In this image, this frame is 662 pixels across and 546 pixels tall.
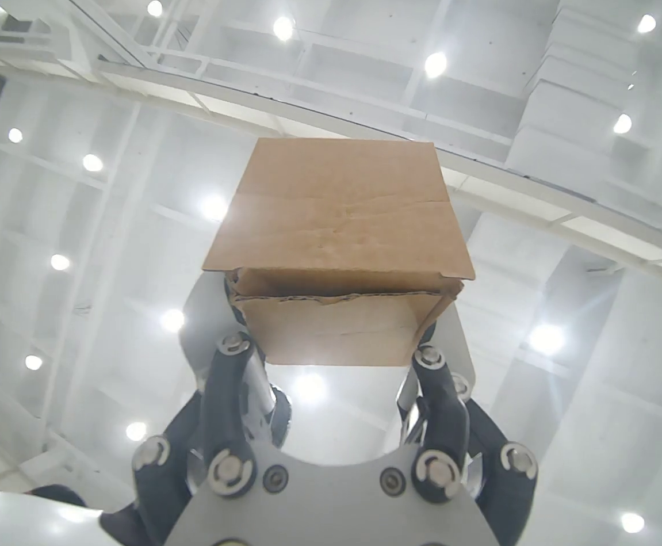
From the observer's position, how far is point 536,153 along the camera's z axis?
4865 mm

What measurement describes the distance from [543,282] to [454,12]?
611.7 centimetres

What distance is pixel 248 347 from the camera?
0.288 feet

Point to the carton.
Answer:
(335, 240)

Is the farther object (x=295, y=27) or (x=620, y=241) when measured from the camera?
(x=295, y=27)

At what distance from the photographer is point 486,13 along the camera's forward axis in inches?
225.31

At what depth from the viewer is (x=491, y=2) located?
5.670m

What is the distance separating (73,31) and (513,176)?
29.150 feet

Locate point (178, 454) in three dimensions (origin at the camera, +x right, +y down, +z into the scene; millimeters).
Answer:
(-42, 49, 70)

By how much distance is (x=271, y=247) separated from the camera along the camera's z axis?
3.51 inches

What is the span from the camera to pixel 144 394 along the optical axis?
20.386 feet

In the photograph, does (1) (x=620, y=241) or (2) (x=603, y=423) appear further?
(1) (x=620, y=241)

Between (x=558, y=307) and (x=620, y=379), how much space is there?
5.351ft

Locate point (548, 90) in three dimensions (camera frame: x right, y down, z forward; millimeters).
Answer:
(3996, -3381, 4863)

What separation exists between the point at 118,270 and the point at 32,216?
267.2 cm

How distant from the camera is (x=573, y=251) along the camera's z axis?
5397mm

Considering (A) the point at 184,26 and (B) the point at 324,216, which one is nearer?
(B) the point at 324,216

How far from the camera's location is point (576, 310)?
527.7 cm
